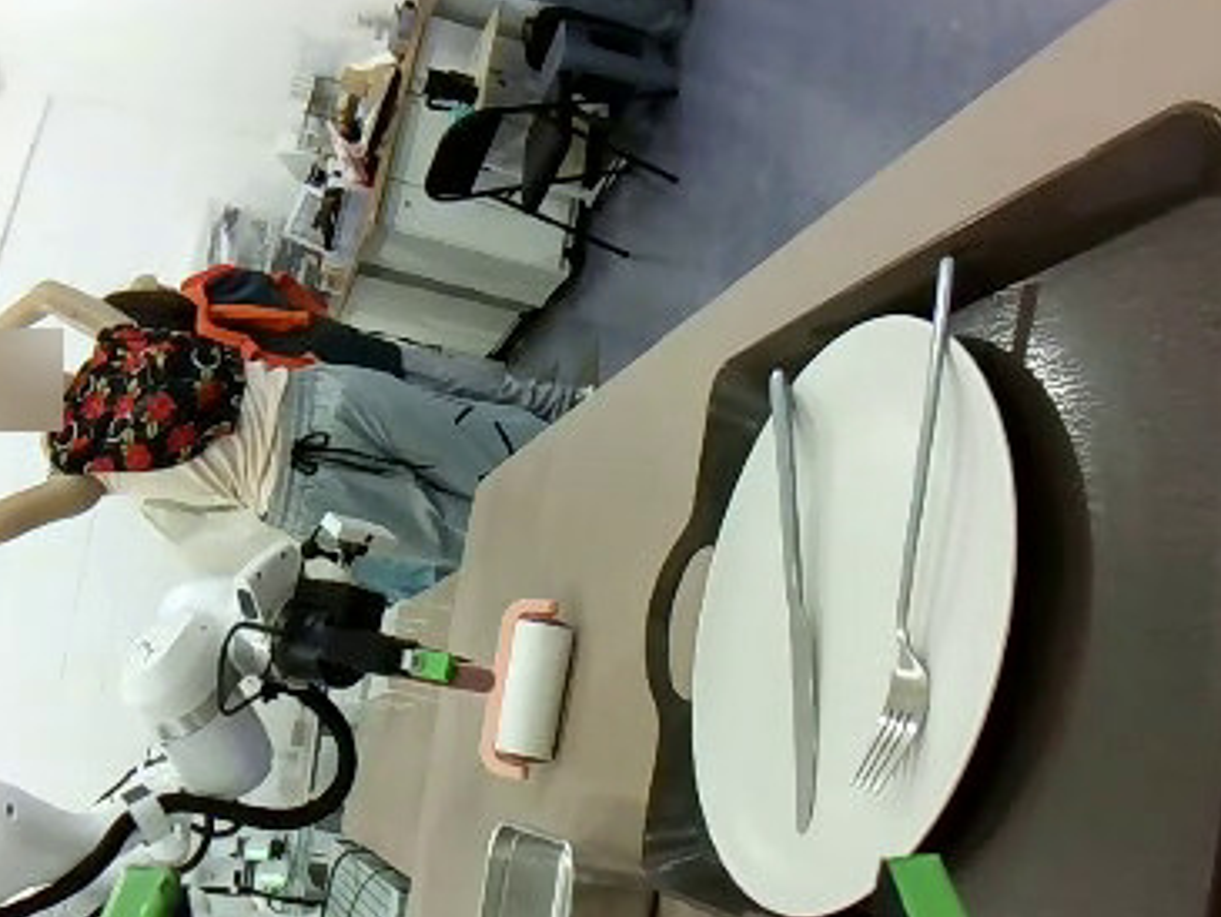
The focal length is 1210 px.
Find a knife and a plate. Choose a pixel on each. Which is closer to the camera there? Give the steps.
Knife: pixel (781, 396), depth: about 57.7 cm
Plate: pixel (858, 396), depth: about 52.4 cm
Depths: 52.4 < 57.7
Answer: plate
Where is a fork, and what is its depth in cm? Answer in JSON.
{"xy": [901, 721], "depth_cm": 45.3}
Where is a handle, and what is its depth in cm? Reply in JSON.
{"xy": [945, 279], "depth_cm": 44.4}
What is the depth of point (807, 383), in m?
0.565
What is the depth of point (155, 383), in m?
1.844
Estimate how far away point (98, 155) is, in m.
4.097
